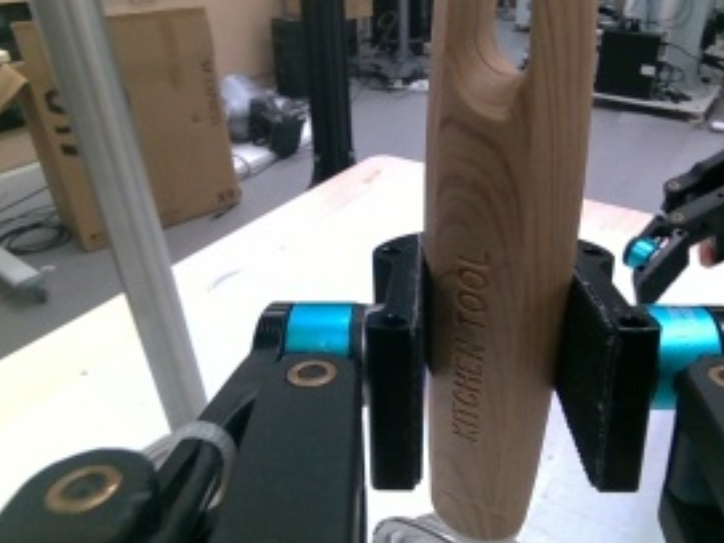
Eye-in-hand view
- depth reading for the point at 113,405 (m): 0.400
- depth reading for the point at 259,129 (m): 2.524
- distance the point at 624,118 to the point at 129,326 (m): 3.008
- more distant: the point at 240,304 or the point at 576,270: point at 240,304
- the point at 629,376 distance to camera (m): 0.073
- the point at 240,304 / the point at 259,129 distance (m): 2.157
- camera-nearest of the point at 129,326 and the point at 624,118: point at 129,326
